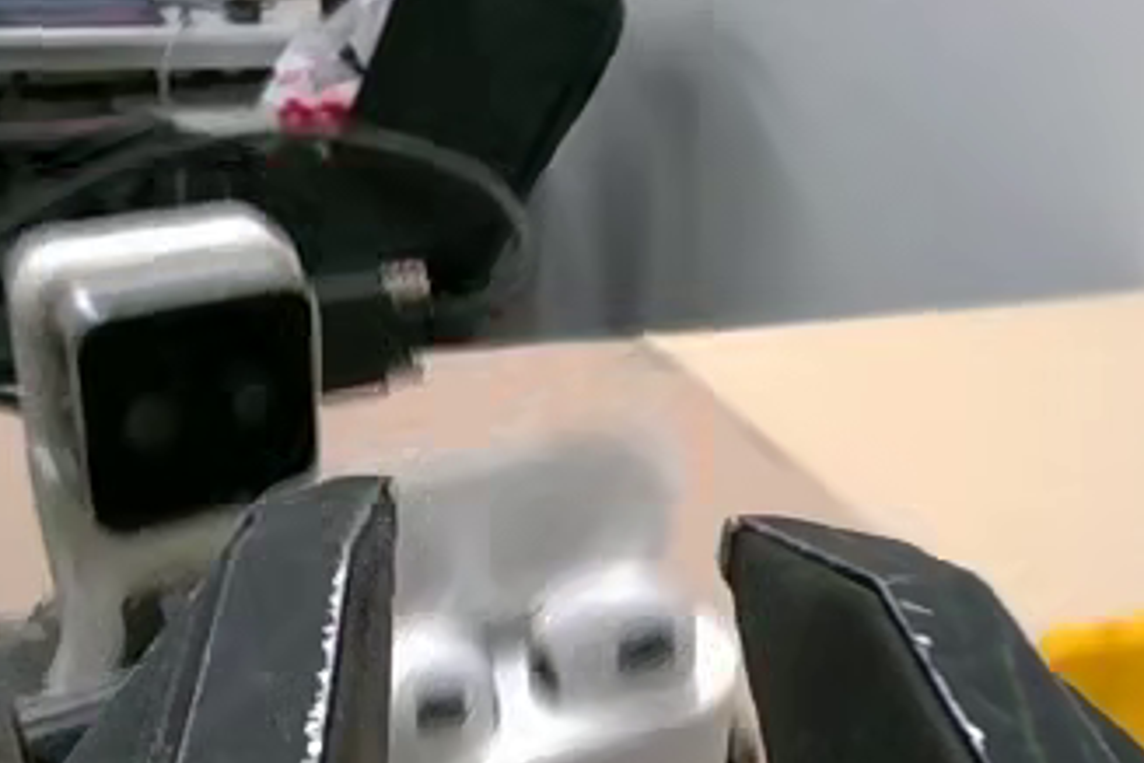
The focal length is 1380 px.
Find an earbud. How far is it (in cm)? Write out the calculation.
Location: (610, 631)
Endpoints: (599, 571), (624, 695)
Size in pixels = sqrt((624 - 599)^2 + (695 - 571)^2) = 126 px
Physical size ≈ 1.5 cm
Depth = focal length * physical size / size in pixels = 1380 * 1.5 / 126 = 16.4 cm
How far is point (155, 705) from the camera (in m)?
0.07
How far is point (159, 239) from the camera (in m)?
0.21
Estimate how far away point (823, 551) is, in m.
0.09
